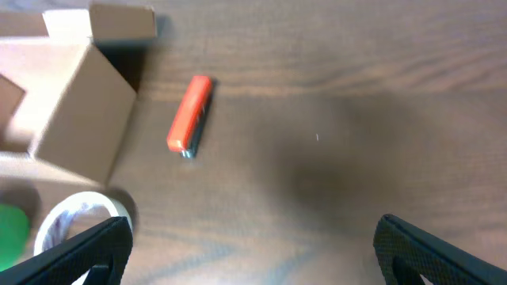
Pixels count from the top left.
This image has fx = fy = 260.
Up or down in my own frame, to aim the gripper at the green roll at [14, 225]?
down
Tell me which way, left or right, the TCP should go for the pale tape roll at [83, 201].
left
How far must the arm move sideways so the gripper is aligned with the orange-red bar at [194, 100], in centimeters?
left 6.7
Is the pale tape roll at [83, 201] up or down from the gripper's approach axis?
down
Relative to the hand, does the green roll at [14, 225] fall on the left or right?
left
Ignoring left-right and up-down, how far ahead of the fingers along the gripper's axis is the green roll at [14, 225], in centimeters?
14.3
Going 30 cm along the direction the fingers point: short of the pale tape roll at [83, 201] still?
no
